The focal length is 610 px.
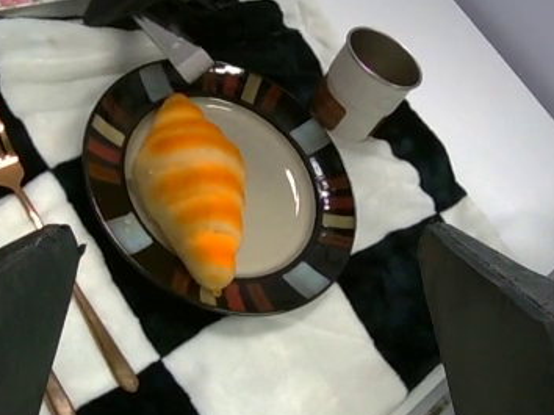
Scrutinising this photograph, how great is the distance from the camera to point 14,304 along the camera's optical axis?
0.113m

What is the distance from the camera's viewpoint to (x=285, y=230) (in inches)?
19.01

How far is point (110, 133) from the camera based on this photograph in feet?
1.432

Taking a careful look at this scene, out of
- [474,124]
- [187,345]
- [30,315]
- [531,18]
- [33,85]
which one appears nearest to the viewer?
[30,315]

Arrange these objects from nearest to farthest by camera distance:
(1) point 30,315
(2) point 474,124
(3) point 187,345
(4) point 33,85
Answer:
(1) point 30,315 → (3) point 187,345 → (4) point 33,85 → (2) point 474,124

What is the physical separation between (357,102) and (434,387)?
24.6 centimetres

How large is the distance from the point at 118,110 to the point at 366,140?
24.7 centimetres

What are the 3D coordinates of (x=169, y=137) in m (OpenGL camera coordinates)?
(-0.075, 0.049, -0.424)

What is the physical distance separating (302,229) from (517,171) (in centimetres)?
34.8

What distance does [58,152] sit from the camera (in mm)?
425

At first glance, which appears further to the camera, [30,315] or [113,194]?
[113,194]

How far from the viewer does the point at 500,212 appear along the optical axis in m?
0.656

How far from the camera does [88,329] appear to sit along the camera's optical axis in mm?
379

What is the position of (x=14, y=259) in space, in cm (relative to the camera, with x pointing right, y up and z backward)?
(-4.9, -1.0, -11.4)

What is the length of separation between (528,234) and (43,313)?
62.1cm

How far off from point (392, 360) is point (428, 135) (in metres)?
0.241

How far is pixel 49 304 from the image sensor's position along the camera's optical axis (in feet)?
0.426

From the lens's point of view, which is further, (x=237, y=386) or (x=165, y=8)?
(x=165, y=8)

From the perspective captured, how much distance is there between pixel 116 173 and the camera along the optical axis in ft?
1.403

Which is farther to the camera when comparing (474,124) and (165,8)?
(474,124)

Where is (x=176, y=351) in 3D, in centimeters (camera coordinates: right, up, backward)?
(-6.5, -9.2, -39.9)

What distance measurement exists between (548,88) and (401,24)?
24.0 cm

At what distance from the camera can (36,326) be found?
12.3cm
